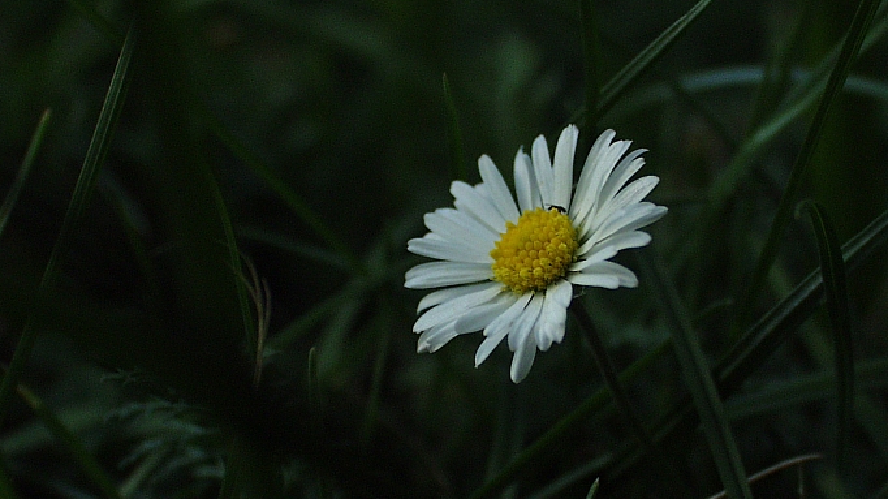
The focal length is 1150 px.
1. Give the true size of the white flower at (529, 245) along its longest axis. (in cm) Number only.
2.4
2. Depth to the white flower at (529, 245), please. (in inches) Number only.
3.7
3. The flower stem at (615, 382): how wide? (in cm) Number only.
0.1
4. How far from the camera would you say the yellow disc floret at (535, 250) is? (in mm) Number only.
95
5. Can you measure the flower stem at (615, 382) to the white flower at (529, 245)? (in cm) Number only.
1.3
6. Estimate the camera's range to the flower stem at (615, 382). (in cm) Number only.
9.3
